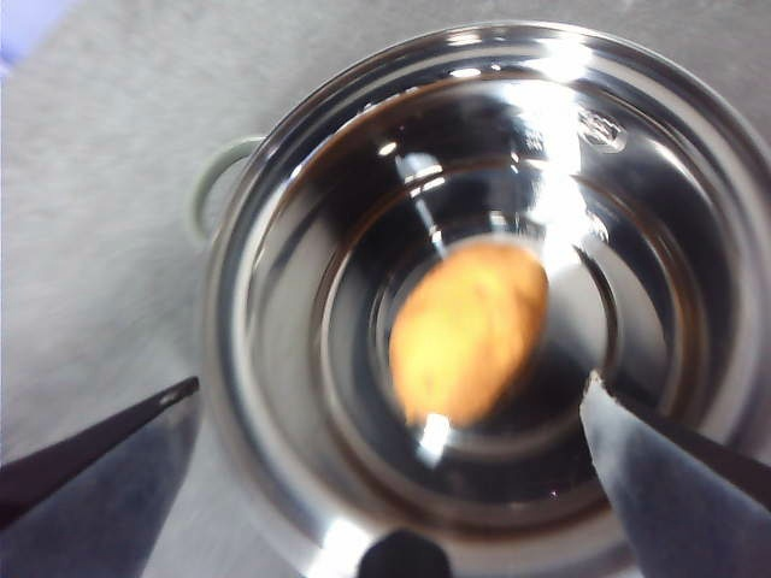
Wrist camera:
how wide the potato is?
approx. 6.1 centimeters
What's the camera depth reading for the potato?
approx. 23.4 centimeters
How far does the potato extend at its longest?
approx. 9.7 centimeters
